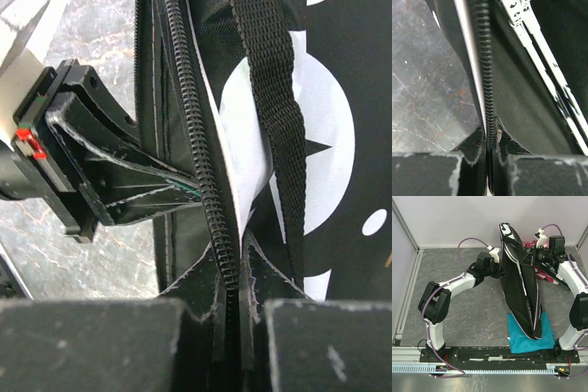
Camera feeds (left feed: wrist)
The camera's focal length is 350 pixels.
1. How far back from the lens is the black webbing strap at pixel (x=277, y=122)?
13.1 cm
2. How far does point (x=8, y=227) lie from the point of view of this shot?
70.8 cm
3. From the camera, how far is point (x=22, y=114)?
19.4 cm
4. Point (x=5, y=75) — depth?
18.7 cm
